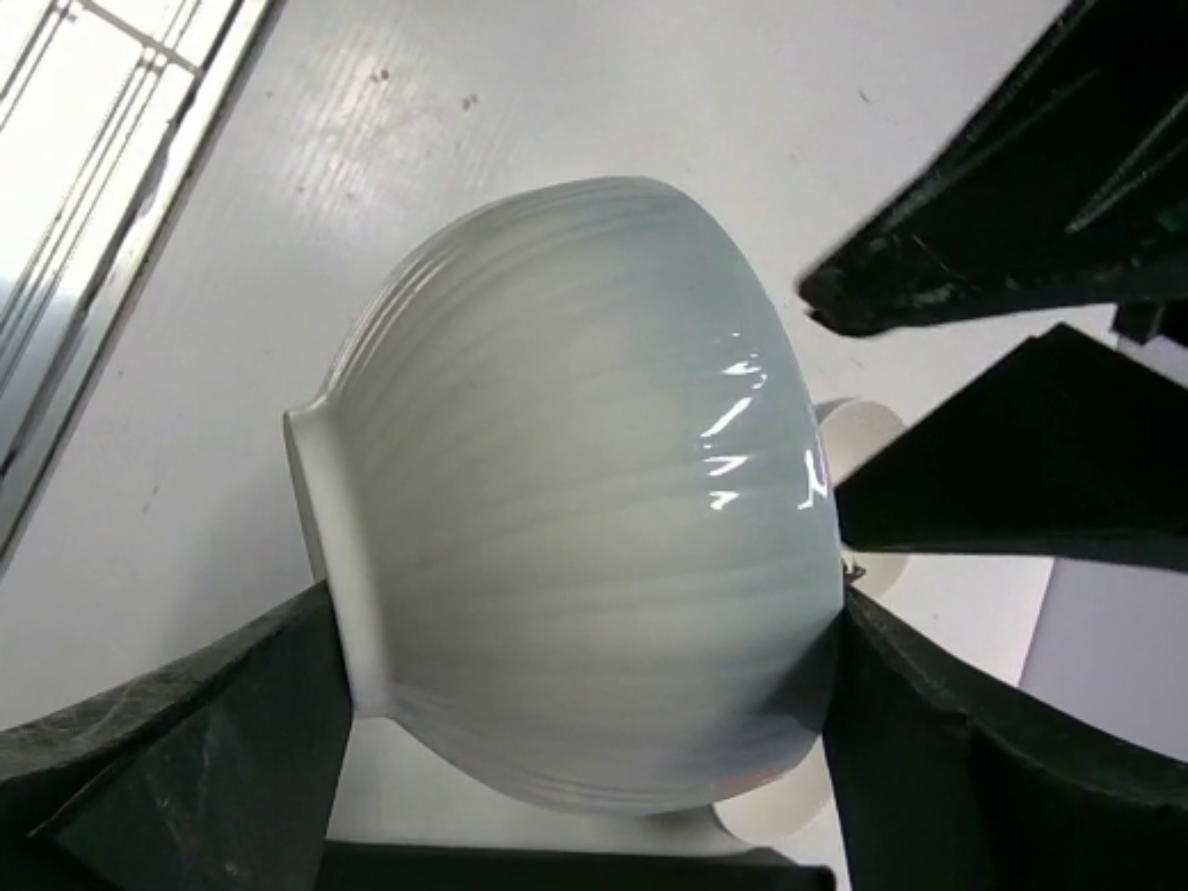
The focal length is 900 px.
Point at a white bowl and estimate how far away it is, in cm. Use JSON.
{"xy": [558, 462], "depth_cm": 11.9}
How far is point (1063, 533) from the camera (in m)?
0.165
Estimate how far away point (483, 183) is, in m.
0.408
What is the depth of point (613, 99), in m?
0.447
